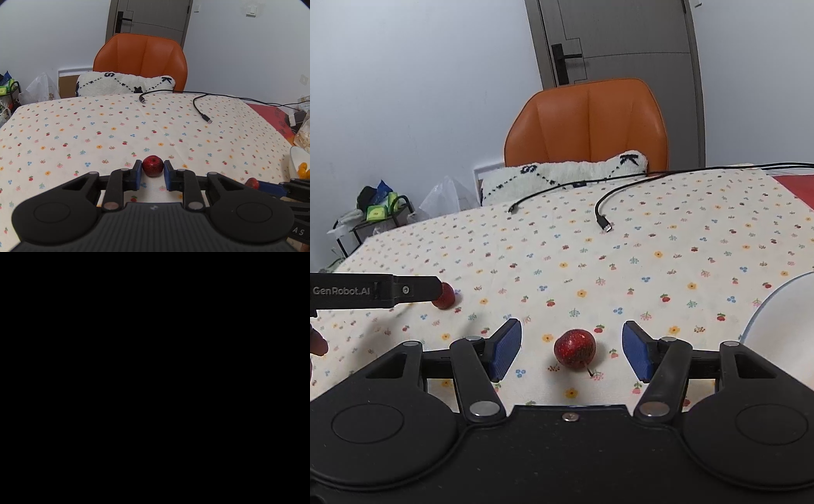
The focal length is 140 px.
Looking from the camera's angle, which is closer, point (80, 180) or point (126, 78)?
point (80, 180)

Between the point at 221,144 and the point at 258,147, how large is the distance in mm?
108

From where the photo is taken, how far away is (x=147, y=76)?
2.423 feet

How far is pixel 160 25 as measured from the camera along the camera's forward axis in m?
1.260

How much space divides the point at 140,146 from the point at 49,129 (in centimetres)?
15.9

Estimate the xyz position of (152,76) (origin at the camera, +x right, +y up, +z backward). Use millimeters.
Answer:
(-8, 280, -731)

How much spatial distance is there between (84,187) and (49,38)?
5.166 ft

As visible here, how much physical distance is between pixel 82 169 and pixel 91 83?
0.537m

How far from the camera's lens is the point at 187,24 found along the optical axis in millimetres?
1321

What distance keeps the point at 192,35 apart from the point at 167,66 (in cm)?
100.6

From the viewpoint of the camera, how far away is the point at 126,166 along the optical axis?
173mm

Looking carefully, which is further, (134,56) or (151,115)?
(134,56)

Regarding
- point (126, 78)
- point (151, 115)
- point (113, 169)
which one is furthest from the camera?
point (126, 78)

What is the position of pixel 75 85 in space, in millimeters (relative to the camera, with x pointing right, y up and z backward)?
(-791, 442, -1245)

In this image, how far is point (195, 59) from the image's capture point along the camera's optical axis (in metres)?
1.355

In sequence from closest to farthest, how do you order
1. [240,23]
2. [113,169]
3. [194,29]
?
[113,169] < [240,23] < [194,29]

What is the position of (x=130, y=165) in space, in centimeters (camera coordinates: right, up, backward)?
(-2.9, -4.5, -17.5)

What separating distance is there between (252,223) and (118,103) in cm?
30.2

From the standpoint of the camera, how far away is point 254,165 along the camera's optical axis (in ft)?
0.674

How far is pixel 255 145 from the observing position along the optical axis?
254mm

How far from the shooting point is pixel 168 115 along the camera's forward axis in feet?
0.950

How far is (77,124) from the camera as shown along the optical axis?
220mm

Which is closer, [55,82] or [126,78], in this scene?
[126,78]
